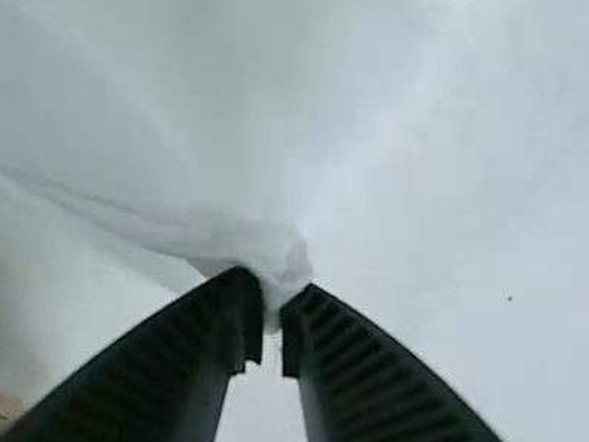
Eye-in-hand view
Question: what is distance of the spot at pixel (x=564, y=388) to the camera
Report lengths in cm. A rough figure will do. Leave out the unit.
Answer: 20

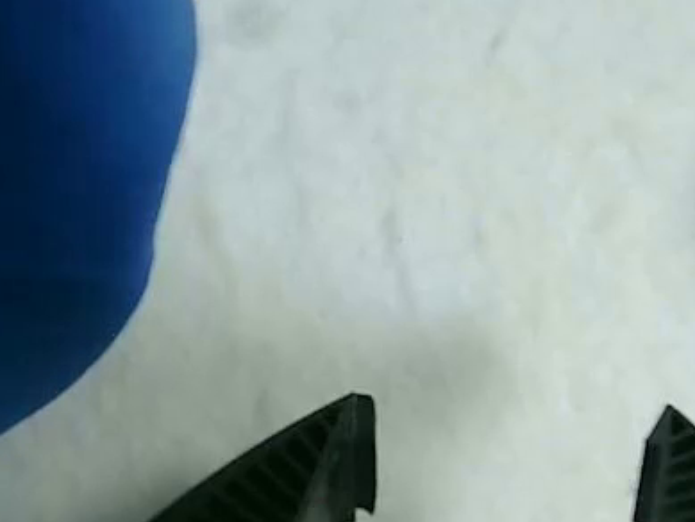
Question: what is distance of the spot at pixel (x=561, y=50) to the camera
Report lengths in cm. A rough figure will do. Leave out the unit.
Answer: 19

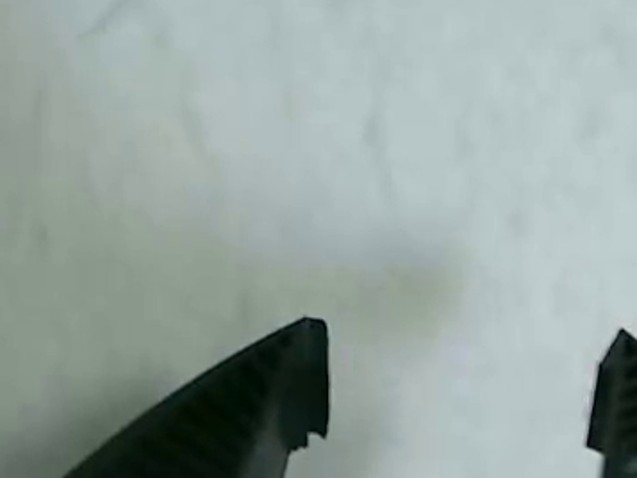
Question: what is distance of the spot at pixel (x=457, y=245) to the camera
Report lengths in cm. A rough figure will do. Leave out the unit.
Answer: 16

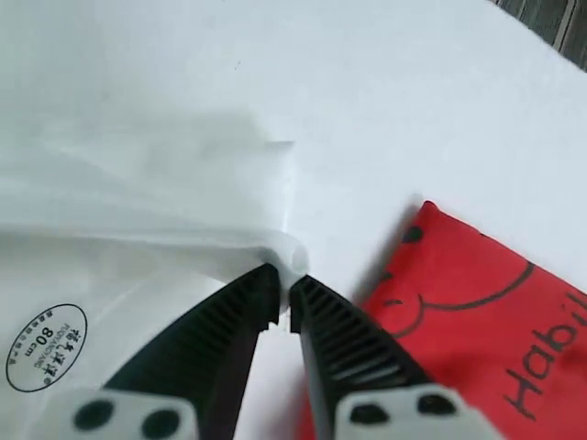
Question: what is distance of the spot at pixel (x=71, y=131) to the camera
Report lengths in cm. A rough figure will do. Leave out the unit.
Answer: 16

